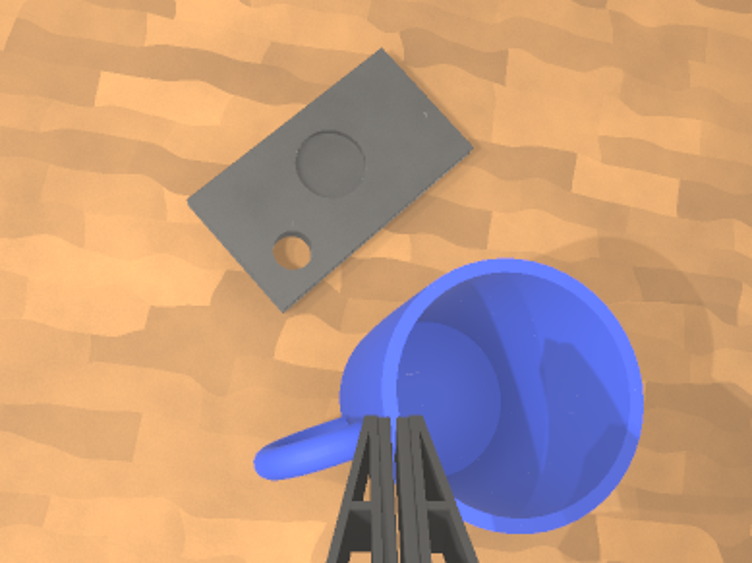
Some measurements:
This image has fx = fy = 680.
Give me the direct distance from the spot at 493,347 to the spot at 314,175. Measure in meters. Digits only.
0.11

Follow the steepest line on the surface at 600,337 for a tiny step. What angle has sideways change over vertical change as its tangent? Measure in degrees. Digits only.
1

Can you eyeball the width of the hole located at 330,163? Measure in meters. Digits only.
0.03

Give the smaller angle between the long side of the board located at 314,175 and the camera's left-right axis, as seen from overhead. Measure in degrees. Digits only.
43

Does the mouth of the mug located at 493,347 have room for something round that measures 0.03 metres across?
Yes

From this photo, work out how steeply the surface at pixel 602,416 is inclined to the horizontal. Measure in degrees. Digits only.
90

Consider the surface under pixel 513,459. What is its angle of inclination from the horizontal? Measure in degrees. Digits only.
89

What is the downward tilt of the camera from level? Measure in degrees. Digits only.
75

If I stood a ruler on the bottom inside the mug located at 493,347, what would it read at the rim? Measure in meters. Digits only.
0.10

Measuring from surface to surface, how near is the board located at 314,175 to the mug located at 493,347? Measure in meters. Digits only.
0.03

